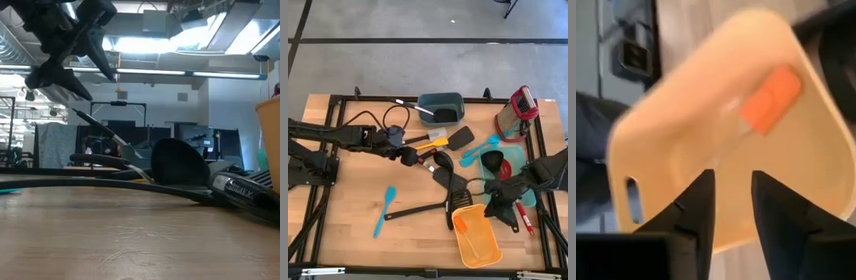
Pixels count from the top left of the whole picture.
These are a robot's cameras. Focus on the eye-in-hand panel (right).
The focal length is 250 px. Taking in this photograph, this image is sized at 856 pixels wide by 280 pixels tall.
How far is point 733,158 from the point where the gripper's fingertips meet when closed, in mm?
145

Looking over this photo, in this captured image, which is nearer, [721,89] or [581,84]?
[721,89]

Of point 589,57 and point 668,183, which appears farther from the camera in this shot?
point 589,57

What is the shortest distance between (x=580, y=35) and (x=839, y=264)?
9.777ft

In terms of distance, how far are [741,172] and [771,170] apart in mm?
32

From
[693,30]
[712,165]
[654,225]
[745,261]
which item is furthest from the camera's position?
[693,30]

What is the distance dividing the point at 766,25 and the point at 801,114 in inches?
3.22

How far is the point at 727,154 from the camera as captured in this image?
0.259 meters

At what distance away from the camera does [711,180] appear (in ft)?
0.302

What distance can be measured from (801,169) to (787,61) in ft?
0.300

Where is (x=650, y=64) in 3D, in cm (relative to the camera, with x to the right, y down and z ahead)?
(-8.8, -10.1, 33.6)

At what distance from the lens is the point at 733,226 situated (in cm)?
24.6

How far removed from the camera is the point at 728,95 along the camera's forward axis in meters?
0.254

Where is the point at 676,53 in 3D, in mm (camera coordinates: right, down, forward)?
(-53, -113, 330)

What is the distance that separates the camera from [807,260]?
0.061 meters

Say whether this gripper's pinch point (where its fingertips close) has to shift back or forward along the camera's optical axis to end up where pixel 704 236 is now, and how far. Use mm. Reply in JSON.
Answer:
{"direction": "back", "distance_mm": 41}

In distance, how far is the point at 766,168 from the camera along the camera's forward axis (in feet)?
0.757

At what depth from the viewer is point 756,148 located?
0.239 metres

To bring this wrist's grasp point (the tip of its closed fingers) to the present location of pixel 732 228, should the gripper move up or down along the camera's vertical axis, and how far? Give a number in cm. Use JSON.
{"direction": "down", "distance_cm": 6.8}

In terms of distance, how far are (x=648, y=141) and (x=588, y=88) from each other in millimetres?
2242

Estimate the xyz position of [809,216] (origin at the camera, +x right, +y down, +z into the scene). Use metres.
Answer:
(0.025, 0.020, 0.067)

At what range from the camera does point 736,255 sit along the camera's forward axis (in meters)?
0.239

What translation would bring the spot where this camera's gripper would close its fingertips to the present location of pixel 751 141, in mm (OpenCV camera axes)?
(25, -16, 134)

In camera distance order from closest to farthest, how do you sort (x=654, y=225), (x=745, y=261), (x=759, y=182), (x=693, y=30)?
(x=654, y=225)
(x=759, y=182)
(x=745, y=261)
(x=693, y=30)

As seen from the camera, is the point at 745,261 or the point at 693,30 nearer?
the point at 745,261

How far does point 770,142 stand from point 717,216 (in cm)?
9.3

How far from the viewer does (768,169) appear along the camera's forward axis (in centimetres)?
23.0
